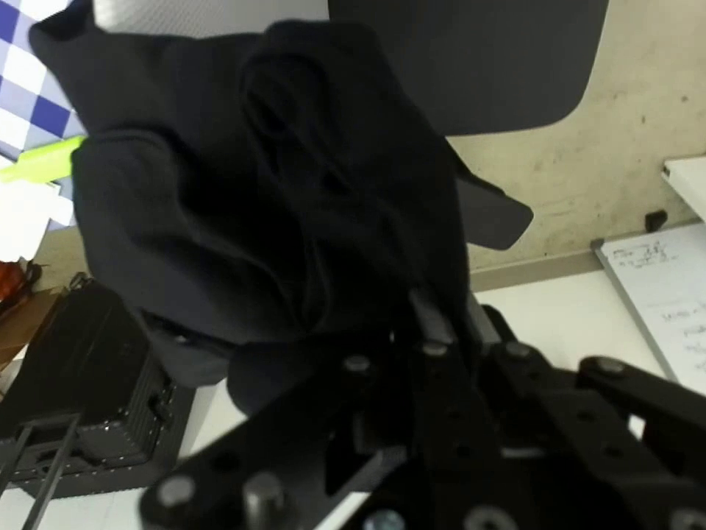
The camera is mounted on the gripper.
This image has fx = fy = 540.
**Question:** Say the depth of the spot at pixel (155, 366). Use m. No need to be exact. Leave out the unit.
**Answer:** 1.3

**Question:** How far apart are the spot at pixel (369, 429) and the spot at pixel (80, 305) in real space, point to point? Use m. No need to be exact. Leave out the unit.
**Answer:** 1.7

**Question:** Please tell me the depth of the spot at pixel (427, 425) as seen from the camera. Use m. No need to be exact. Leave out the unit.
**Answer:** 0.1

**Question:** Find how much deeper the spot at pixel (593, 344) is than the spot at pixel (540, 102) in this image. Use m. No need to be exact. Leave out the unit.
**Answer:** 0.4

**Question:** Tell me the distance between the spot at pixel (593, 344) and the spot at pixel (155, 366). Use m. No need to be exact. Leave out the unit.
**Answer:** 1.1

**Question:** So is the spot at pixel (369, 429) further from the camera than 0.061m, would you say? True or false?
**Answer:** True.

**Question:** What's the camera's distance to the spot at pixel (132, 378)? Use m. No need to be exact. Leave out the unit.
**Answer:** 1.3

